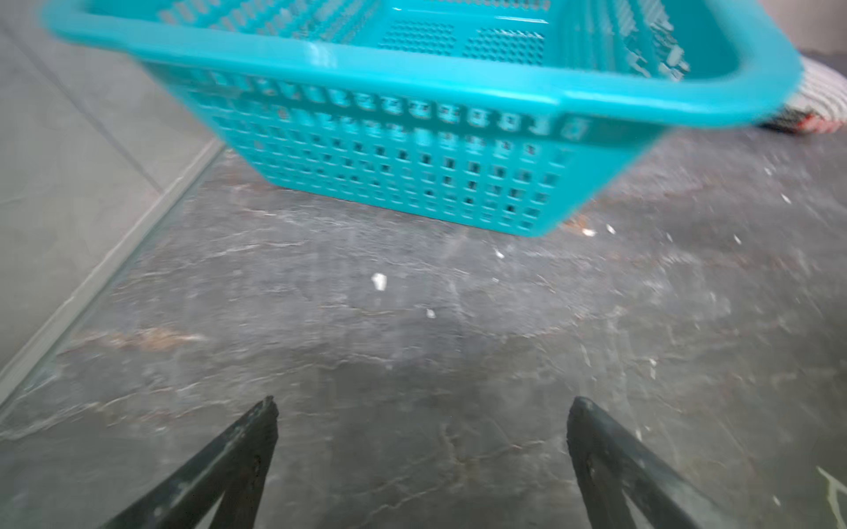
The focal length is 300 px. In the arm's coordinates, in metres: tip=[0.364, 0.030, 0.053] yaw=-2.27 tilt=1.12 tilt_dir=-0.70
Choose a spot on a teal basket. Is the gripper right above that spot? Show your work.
Teal basket: pixel (307, 72)
Where the gripper would land: (423, 438)
Error right in the picture ≈ -0.033 m
Error up in the picture ≈ 0.074 m
Picture right, in the arm's axes = (cos(yaw), sin(yaw)) = (cos(-2.27), sin(-2.27)) = (-0.644, -0.765)
Picture up, in the arm's axes = (-sin(yaw), cos(yaw)) = (0.765, -0.644)
Move = error right · picture right + error up · picture up = -0.033 · (-0.644, -0.765) + 0.074 · (0.765, -0.644) = (0.078, -0.022) m
Goal = tip + move = (0.364, 0.030) + (0.078, -0.022) = (0.442, 0.008) m
Distance to move = √(0.078² + (-0.022)²) = 0.081 m
Lined up (within 0.02 m)? 0.081 ≥ 0.02, so no
